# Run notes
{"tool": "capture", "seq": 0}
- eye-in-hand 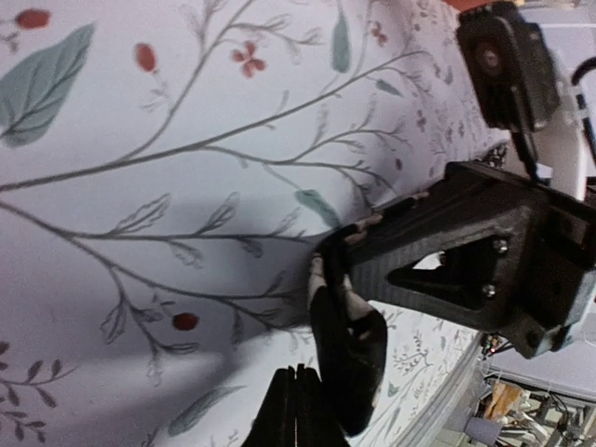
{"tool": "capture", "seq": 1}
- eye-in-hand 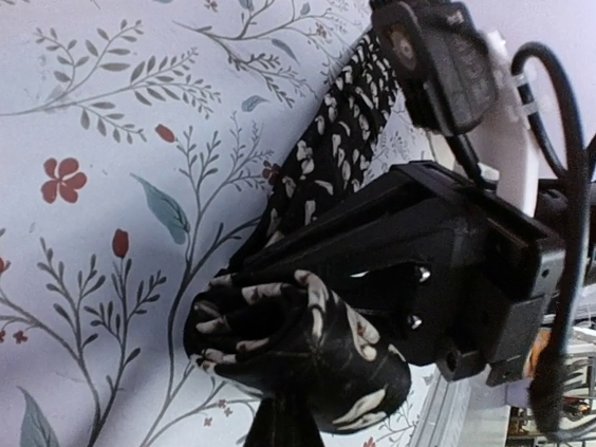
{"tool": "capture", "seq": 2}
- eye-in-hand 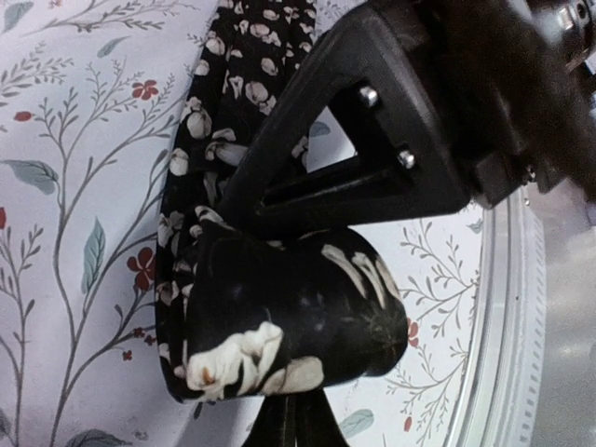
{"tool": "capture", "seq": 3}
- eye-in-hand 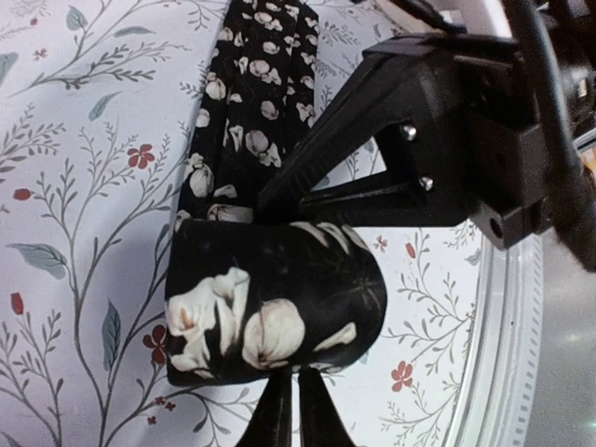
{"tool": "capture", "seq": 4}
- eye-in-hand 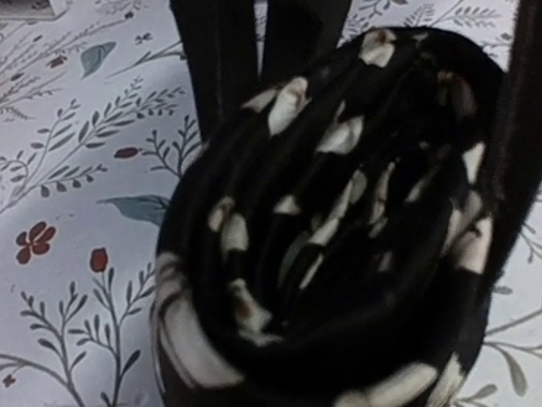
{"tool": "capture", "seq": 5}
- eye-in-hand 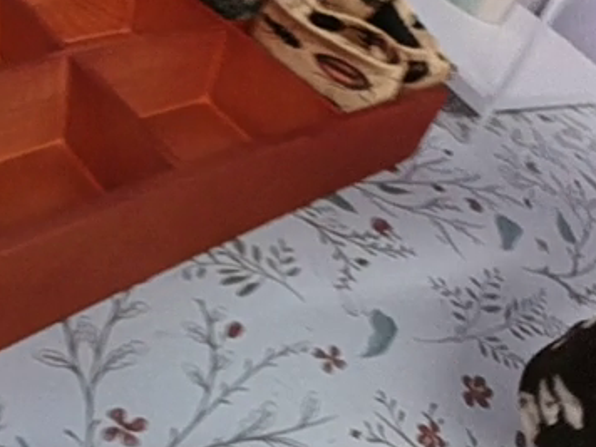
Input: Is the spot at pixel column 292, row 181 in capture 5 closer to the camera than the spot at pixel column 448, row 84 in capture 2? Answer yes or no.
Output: No
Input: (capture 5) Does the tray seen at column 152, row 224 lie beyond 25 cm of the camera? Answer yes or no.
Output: No
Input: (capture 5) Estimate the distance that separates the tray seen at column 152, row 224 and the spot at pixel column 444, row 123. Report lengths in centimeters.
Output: 25.7 cm
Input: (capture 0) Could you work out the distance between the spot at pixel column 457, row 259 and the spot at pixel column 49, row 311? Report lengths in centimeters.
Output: 15.6 cm
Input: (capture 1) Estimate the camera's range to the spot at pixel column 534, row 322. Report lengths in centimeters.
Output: 10.5 cm
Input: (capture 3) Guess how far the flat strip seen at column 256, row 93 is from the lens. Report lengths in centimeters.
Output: 17.5 cm
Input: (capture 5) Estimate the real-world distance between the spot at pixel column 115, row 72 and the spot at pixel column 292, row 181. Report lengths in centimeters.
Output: 9.2 cm
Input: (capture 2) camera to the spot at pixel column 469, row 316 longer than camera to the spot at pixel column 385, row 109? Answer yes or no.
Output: Yes
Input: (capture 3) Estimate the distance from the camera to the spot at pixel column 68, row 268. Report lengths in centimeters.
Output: 11.0 cm
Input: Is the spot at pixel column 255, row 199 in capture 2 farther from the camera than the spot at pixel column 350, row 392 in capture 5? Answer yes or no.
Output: No
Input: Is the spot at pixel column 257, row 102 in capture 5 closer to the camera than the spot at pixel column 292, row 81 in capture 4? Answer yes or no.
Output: No
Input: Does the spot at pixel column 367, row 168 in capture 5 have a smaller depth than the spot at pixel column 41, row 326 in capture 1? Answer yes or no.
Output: No
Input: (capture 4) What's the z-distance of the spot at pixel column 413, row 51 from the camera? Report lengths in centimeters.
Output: 8.7 cm
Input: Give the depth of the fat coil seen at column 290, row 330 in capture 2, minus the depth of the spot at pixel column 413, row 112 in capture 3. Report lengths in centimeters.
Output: -3.1 cm
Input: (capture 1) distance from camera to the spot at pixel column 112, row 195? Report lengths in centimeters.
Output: 11.3 cm
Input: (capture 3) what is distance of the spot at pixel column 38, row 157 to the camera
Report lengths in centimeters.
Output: 11.6 cm
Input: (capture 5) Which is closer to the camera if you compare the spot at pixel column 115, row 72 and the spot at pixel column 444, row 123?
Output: The spot at pixel column 115, row 72
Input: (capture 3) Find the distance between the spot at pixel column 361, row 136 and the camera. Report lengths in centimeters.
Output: 10.1 cm
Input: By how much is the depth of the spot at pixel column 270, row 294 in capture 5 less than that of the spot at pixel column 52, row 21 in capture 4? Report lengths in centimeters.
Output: 6.1 cm
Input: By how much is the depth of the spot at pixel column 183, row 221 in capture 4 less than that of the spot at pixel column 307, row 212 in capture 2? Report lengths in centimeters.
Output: 4.2 cm
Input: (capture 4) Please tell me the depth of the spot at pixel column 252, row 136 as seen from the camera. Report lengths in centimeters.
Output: 7.5 cm
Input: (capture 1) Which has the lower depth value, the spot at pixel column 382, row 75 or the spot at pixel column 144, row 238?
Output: The spot at pixel column 144, row 238
